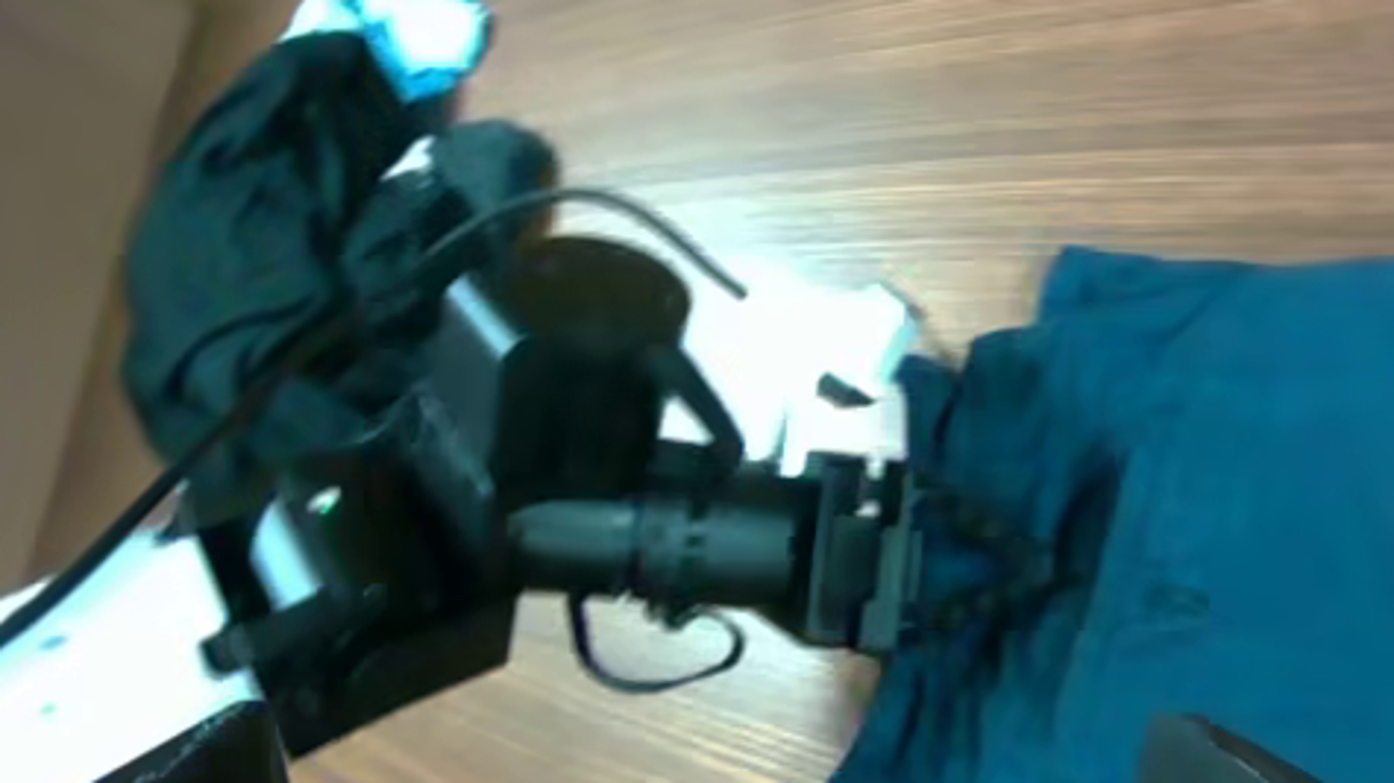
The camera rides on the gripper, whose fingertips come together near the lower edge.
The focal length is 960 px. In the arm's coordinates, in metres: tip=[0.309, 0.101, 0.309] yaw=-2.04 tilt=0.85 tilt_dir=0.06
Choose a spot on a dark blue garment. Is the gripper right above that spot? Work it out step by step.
Dark blue garment: at (1336, 456)
Going straight down, the gripper lands at: (1143, 700)
Offset right in the image ≈ 0.074 m
Offset up in the image ≈ 0.084 m
Image right, in the arm's axes = (cos(yaw), sin(yaw)) = (cos(-2.04), sin(-2.04)) = (-0.452, -0.892)
Image up, in the arm's axes = (-sin(yaw), cos(yaw)) = (0.892, -0.452)
Move = offset right × image right + offset up × image up = 0.074 × (-0.452, -0.892) + 0.084 × (0.892, -0.452) = (0.041, -0.104) m
New position = tip + move = (0.309, 0.101) + (0.041, -0.104) = (0.350, -0.003) m
Distance to move = √(0.041² + (-0.104)²) = 0.112 m
Lined up (within 0.02 m)? 0.112 ≥ 0.02, so no
